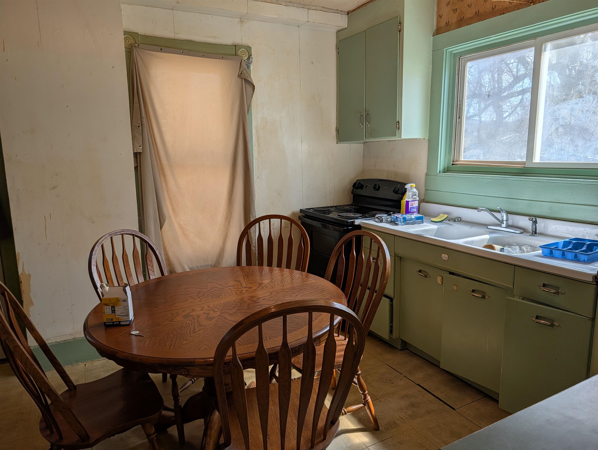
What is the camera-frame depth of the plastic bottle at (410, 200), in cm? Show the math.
Edges: (410, 183), (409, 213)
True span across the line of sight: about 24.6 cm
Span in pixels = sqrt((410 - 409)^2 + (213 - 183)^2) = 30 px
Focal length: about 410 px
Depth = focal length * true span / span in pixels = 410 * 24.6 / 30 = 336.2 cm
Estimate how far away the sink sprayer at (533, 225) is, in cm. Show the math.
Edges: (532, 216), (534, 236)
True span across the line of sight: about 12.5 cm
Span in pixels = sqrt((534 - 532)^2 + (236 - 216)^2) = 20 px
Depth = focal length * true span / span in pixels = 410 * 12.5 / 20 = 256.2 cm
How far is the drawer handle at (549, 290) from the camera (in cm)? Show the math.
Edges: (537, 285), (564, 293)
True span across the line of sight: about 13.6 cm
Span in pixels = sqrt((564 - 537)^2 + (293 - 285)^2) = 28 px
Depth = focal length * true span / span in pixels = 410 * 13.6 / 28 = 199.1 cm
